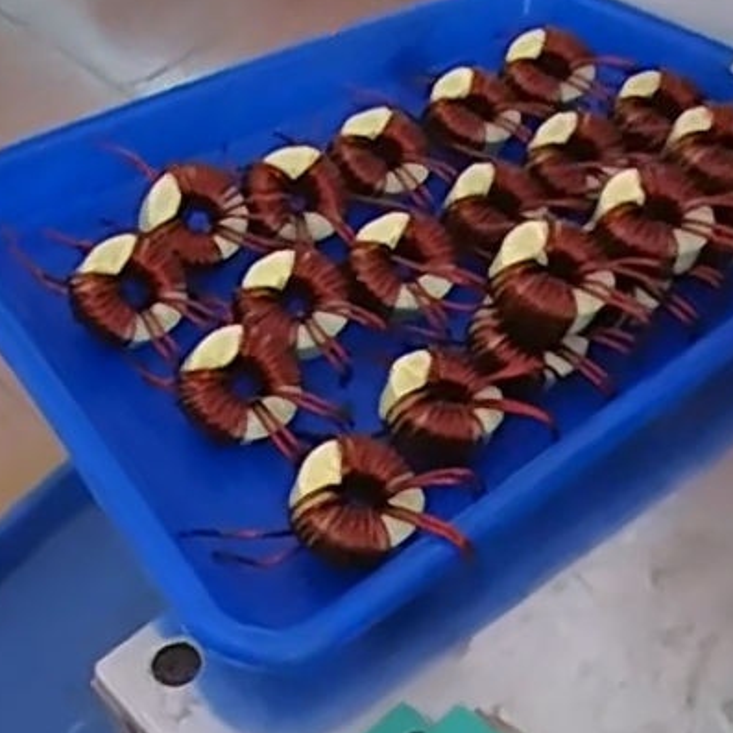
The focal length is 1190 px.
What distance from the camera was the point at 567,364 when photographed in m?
0.401

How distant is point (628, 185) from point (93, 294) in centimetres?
18.7

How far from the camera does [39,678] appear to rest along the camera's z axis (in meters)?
0.676

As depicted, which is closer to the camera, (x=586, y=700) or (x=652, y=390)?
(x=586, y=700)

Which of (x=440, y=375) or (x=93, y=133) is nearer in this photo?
(x=440, y=375)

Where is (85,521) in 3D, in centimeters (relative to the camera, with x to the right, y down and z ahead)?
(-17.2, 9.5, 72.6)

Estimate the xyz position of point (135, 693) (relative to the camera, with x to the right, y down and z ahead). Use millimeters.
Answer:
(-68, 96, 346)

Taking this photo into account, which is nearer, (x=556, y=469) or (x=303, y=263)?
(x=556, y=469)

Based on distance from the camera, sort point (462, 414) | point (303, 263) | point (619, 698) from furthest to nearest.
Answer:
1. point (303, 263)
2. point (462, 414)
3. point (619, 698)

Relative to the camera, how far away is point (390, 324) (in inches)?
16.39

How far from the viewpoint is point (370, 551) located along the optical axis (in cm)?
34.2

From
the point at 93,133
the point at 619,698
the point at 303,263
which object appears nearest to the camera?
the point at 619,698

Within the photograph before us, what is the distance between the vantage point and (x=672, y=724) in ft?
1.078

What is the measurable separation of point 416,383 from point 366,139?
143 mm

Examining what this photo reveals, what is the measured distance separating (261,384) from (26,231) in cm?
12.6

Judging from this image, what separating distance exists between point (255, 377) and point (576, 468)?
0.110 m

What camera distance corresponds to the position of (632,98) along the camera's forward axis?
0.496 meters

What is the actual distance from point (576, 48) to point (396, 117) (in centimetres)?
10.7

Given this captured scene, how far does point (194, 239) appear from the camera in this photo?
448 millimetres

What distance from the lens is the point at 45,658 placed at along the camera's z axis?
2.243 ft

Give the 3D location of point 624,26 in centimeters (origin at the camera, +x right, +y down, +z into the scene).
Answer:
(11.8, -15.5, 55.1)

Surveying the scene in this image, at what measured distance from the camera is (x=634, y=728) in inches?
12.88

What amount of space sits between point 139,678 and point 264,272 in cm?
14.8
